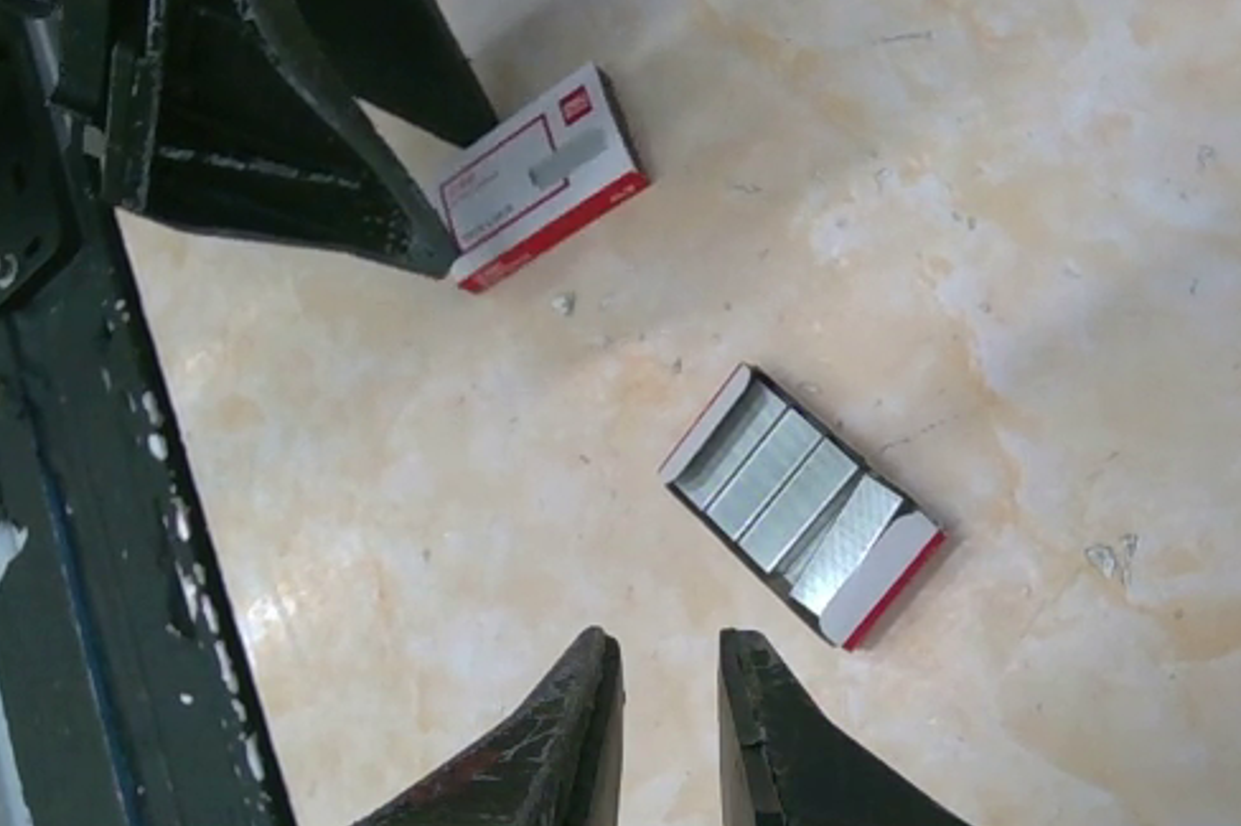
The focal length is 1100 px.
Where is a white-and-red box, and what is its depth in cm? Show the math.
Pixel: (548, 174)
Edges: (498, 128), (569, 237)
Size in the image = sqrt((569 - 498)^2 + (237 - 128)^2) = 130 px
True size ≈ 4.0 cm
Depth = focal length * true size / size in the image = 1100 * 4.0 / 130 = 33.8 cm
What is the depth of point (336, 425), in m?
0.369
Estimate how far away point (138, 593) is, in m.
0.405
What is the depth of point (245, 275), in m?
0.397
